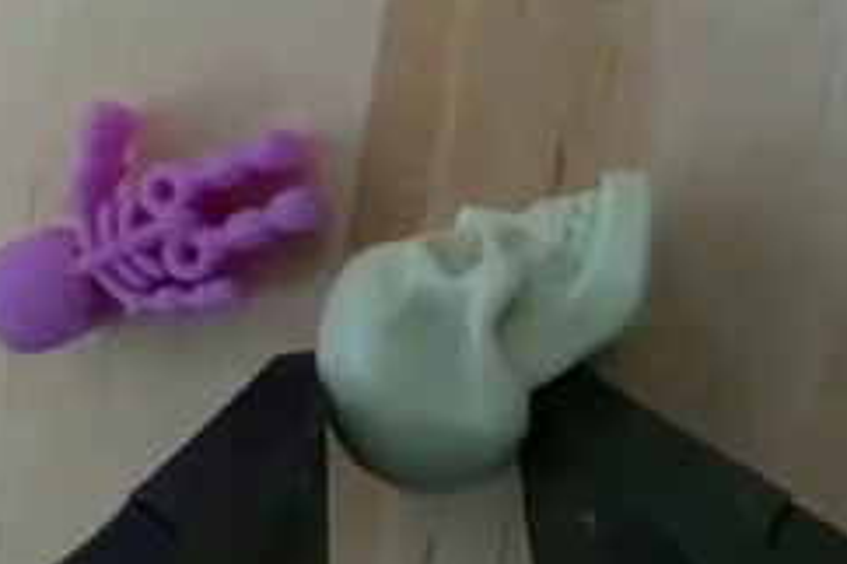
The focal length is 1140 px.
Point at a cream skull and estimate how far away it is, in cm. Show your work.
Pixel: (481, 313)
Opposite edges: (335, 400), (645, 272)
Apparent size = √((645 − 335)² + (400 − 272)²) = 335 px
True size ≈ 2.7 cm
Depth = focal length × true size ÷ apparent size = 1140 × 2.7 ÷ 335 = 9.2 cm
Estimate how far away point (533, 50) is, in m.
0.11
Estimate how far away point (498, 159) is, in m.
0.11
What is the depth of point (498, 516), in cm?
11.2
